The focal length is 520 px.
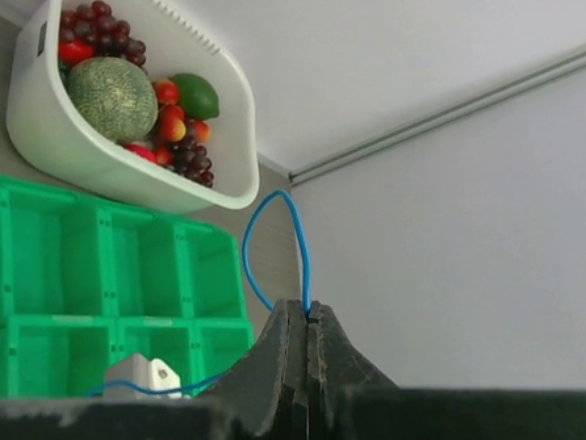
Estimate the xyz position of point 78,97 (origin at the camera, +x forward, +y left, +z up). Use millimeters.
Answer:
(662, 267, 152)

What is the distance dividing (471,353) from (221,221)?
0.502 meters

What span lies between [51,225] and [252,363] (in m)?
0.632

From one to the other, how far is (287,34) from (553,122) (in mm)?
498

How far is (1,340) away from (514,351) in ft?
2.446

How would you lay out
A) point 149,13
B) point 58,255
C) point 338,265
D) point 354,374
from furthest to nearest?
point 338,265 → point 149,13 → point 58,255 → point 354,374

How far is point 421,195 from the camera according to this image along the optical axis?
1.029m

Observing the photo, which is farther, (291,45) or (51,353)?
(291,45)

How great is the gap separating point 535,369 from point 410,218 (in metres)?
0.365

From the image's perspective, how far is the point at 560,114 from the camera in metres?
0.909

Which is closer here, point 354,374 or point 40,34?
point 354,374

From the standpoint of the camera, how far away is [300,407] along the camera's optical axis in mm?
77

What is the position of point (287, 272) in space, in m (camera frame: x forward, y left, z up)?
(1.058, 0.011, -0.109)

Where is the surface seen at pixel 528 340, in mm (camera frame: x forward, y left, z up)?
(832, -394, -202)

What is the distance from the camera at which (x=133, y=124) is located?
69.0 centimetres

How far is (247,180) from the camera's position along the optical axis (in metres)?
0.806

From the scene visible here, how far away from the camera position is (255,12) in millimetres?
790

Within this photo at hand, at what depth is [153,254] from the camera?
73.7cm

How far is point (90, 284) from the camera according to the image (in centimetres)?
60.8

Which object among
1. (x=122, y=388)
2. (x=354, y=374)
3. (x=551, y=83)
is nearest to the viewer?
(x=354, y=374)

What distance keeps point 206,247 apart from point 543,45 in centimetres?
67.4

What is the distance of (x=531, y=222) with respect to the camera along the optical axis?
88.6cm

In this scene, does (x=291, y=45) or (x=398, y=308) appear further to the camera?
(x=398, y=308)
